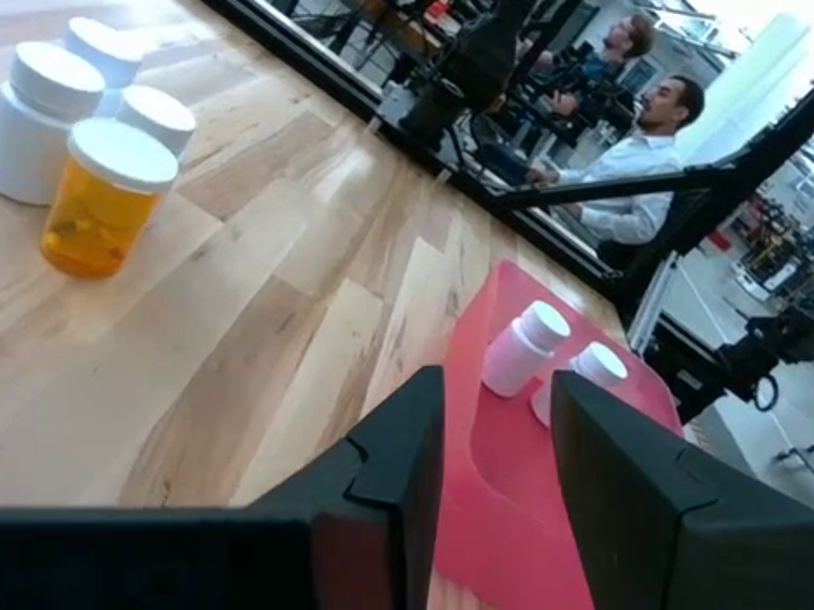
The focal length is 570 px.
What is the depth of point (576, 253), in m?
0.826
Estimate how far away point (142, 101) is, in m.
0.291
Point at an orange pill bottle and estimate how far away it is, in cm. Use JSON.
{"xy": [122, 168], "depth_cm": 25.1}
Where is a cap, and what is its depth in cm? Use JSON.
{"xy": [94, 40], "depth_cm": 30.2}
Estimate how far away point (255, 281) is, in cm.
36.1
